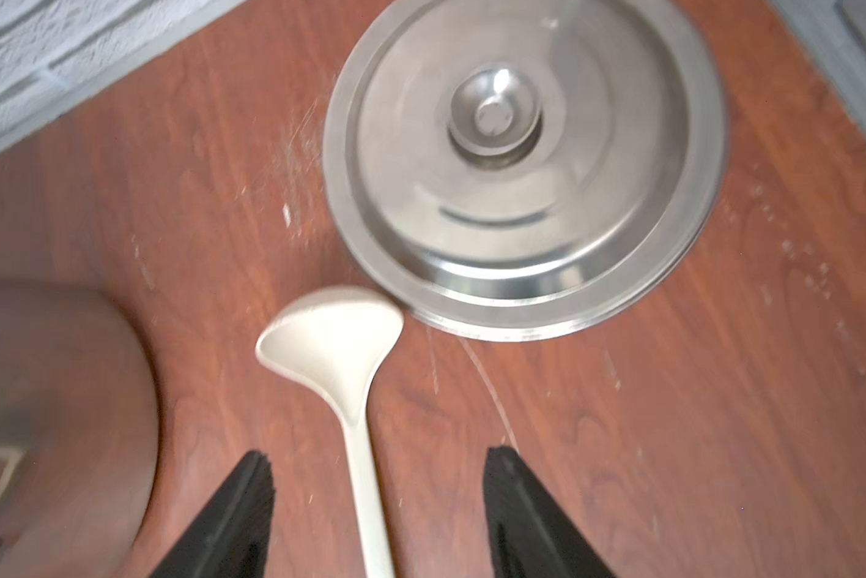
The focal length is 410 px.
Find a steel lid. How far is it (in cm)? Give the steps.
Position in the image: (526, 127)
Opposite edges: (385, 10), (664, 275)
Apparent size = √((664 − 385)² + (275 − 10)²) = 385 px
Physical size ≈ 25.3 cm
Distance from the camera = focal length × physical size / apparent size = 410 × 25.3 / 385 = 26.9 cm
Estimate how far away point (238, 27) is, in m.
0.366
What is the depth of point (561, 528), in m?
0.071
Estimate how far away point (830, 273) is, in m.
0.224
